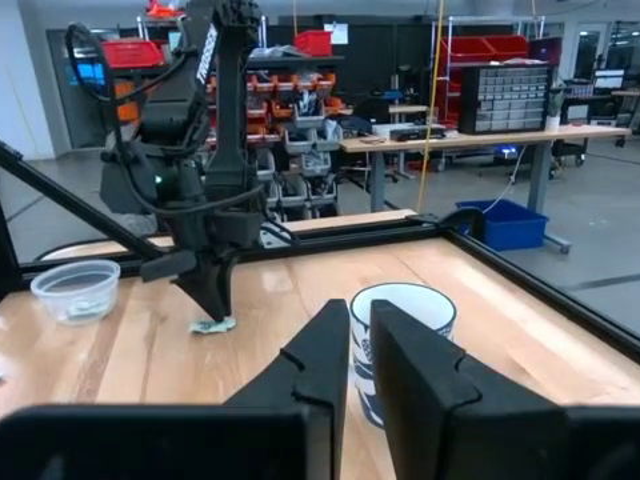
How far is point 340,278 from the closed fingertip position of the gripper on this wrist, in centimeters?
52.8

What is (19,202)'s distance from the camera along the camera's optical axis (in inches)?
143.87

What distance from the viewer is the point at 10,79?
4574 mm

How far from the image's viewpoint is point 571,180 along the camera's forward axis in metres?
4.28

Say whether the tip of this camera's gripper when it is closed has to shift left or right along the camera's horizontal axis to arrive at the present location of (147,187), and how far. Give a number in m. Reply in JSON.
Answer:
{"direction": "left", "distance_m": 0.187}

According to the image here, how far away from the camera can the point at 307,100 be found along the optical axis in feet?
6.87

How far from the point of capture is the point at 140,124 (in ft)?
1.55

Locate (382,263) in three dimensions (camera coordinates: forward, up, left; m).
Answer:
(0.677, -0.037, -0.097)

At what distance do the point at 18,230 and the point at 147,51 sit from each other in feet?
5.90

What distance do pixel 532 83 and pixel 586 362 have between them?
8.068 feet

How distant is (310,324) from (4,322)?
61.1 centimetres

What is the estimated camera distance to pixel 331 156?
224.4 centimetres

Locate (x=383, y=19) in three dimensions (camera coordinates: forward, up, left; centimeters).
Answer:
(437.2, 224.8, -64.3)

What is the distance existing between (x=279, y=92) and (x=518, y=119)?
4.652 feet

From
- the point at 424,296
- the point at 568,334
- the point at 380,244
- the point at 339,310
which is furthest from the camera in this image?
the point at 380,244

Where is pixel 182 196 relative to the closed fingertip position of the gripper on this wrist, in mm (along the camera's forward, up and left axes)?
(357, 66, 160)

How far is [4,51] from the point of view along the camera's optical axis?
4.50 metres

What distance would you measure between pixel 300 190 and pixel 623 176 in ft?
12.35

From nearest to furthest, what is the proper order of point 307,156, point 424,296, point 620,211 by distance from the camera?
point 424,296 → point 307,156 → point 620,211

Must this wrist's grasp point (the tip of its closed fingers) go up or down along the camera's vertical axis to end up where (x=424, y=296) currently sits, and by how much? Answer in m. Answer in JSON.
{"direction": "down", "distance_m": 0.030}

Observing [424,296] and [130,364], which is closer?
[424,296]

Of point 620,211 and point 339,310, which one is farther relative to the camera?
point 620,211

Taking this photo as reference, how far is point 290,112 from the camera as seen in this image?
212.1 centimetres

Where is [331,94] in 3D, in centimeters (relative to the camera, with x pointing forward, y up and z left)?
(220.8, 74.9, -5.7)

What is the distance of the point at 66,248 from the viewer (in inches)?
29.34

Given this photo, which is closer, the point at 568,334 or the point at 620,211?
the point at 568,334

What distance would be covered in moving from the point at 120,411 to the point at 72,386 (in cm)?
47.0
